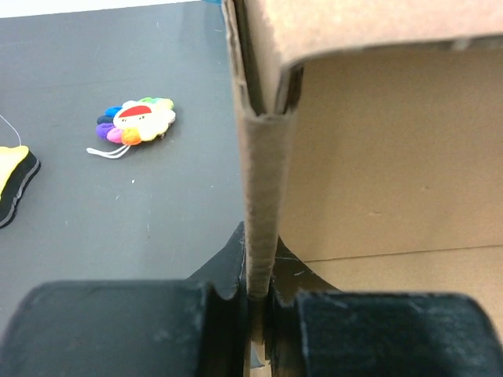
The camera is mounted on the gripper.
As the wrist camera sees it, which direction, left or right, brings the gripper toward contact with the flower toy at (137, 122)? Answer: Left
If the robot kept only the right half of the image, would the part of the box at (369, 101) still be visible? Answer: Yes
